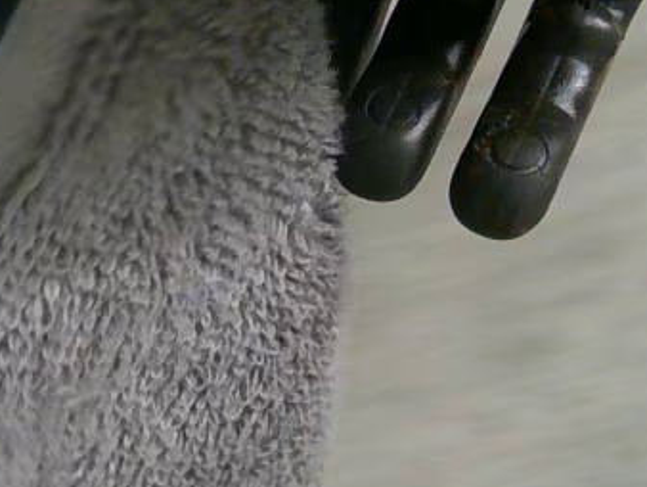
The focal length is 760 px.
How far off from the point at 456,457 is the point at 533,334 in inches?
4.16

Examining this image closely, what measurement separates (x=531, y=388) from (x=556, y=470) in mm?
59

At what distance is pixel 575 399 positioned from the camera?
1.822 ft

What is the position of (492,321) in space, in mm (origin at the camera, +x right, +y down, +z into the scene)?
(125, 58, 575)

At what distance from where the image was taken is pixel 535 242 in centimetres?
58.1

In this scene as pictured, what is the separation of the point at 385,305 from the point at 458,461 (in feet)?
0.41

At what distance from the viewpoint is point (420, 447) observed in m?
0.57

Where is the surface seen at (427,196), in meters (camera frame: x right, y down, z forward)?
(0.081, -0.037, 0.601)

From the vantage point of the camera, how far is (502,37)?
1.995ft

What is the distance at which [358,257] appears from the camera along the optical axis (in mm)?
602

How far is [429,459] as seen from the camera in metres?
0.57

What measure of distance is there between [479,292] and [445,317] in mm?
32

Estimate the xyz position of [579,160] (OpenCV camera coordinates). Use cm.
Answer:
(19.3, -6.4, 58.5)

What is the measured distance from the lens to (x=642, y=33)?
592mm

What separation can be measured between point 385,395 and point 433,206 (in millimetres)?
151

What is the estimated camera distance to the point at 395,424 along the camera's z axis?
0.58 m

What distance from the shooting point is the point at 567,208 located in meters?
0.58
